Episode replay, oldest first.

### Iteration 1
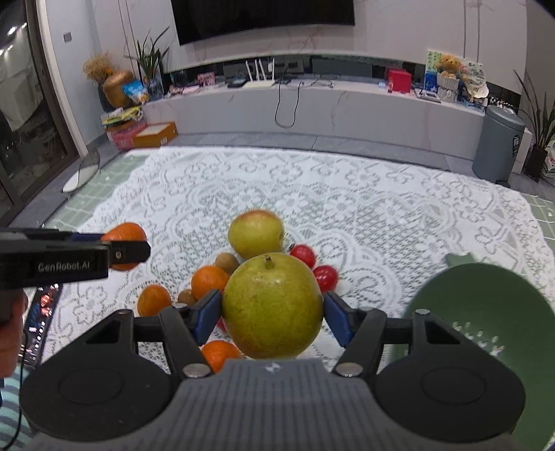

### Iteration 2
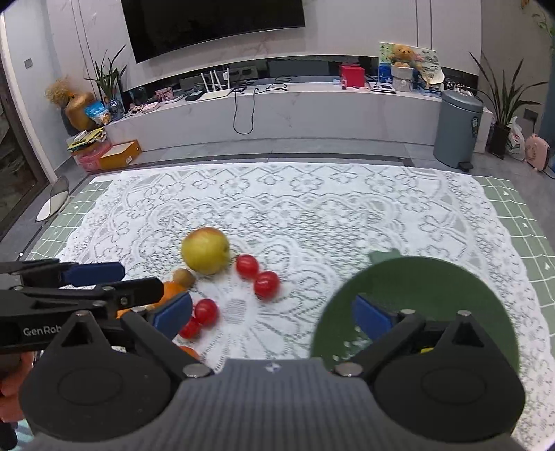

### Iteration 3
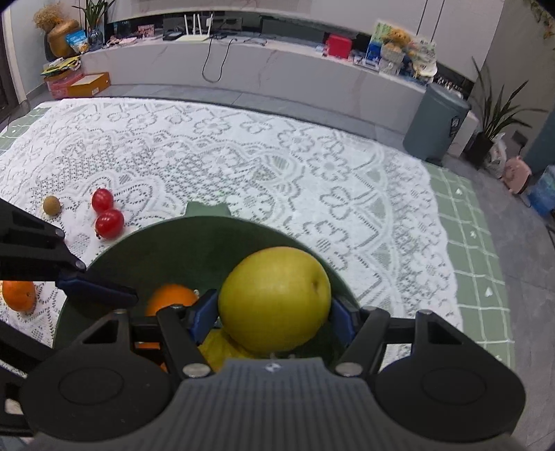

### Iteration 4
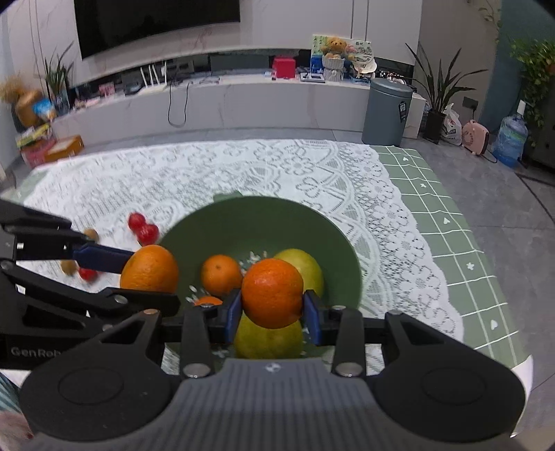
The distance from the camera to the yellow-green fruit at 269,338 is 0.200 metres.
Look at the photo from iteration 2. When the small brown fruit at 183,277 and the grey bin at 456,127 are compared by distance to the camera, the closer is the small brown fruit.
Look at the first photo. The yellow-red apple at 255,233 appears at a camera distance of 0.289 metres.
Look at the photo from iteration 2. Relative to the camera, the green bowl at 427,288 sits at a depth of 0.235 metres.
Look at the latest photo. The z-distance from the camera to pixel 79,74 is 1.362 metres.
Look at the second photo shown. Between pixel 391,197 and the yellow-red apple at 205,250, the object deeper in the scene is pixel 391,197.
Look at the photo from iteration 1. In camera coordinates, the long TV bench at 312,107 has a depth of 1.401 metres.
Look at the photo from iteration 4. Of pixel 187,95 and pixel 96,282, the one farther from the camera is pixel 187,95.
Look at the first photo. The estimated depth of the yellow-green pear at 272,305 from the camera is 0.116 metres.
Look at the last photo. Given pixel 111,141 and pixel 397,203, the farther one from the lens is pixel 111,141.
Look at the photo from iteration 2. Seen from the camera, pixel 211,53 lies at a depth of 1.425 metres.
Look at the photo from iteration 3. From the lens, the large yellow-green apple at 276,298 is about 0.111 metres away.
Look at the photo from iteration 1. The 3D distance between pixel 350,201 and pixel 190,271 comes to 0.256 metres.
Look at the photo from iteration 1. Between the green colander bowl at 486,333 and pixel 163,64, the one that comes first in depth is the green colander bowl at 486,333.
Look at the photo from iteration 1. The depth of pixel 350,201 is 0.390 metres.
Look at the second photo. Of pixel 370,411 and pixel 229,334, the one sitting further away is pixel 229,334.
